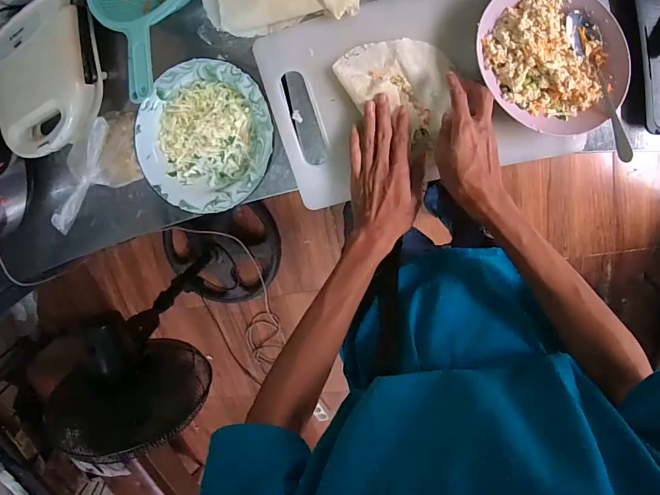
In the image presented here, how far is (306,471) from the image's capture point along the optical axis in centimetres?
29.3

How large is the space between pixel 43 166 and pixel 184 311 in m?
1.14

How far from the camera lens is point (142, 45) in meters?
0.42

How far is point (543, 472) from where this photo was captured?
19.4cm

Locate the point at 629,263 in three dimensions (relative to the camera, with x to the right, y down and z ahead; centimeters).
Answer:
(113.8, 3.1, 124.1)

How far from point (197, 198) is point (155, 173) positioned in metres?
0.08

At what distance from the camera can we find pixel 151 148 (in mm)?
544

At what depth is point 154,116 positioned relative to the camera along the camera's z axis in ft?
1.73

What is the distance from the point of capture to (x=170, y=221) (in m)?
0.63

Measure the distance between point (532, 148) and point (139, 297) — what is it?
1677 millimetres

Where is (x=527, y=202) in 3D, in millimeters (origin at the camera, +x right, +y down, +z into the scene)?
(651, -164, 1228)

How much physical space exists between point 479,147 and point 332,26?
23.9 cm

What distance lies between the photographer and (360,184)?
0.49 meters

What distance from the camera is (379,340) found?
17.91 inches

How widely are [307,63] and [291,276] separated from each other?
3.568 feet

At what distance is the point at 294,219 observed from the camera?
1.43m

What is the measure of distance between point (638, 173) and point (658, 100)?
946 mm

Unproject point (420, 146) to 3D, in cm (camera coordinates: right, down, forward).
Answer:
(11.0, -12.8, 48.7)
